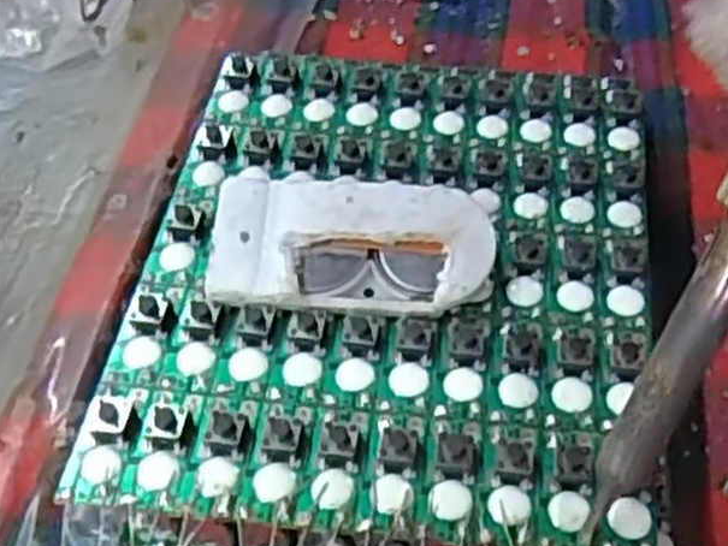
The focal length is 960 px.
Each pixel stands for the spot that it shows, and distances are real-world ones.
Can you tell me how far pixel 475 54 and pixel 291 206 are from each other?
0.12 metres

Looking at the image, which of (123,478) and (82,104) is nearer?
(123,478)

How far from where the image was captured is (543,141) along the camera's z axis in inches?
8.00

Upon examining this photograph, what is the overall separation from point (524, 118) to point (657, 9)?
96mm

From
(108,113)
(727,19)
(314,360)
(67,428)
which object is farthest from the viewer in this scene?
(108,113)

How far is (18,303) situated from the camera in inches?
8.77

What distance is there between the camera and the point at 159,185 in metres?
0.24

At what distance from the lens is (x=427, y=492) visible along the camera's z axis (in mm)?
154

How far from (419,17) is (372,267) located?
0.426 ft

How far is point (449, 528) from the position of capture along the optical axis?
0.15m

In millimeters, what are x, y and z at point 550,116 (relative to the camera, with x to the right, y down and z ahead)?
(41, -34, 206)

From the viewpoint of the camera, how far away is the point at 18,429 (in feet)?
0.64

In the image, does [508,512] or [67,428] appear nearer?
[508,512]

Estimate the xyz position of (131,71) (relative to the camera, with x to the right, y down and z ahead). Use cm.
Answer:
(-6.4, -5.6, 27.6)

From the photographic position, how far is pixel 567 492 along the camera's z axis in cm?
15.2

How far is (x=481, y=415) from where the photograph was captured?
162mm

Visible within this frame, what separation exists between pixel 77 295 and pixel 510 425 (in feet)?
0.35

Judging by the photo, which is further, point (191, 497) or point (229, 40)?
point (229, 40)

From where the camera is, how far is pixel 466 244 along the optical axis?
0.17 m

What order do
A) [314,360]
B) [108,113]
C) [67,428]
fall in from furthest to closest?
[108,113]
[67,428]
[314,360]

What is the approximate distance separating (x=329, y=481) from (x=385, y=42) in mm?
156

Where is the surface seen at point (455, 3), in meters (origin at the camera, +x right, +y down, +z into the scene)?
(0.028, -0.081, 0.284)

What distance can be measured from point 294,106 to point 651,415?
0.371 feet
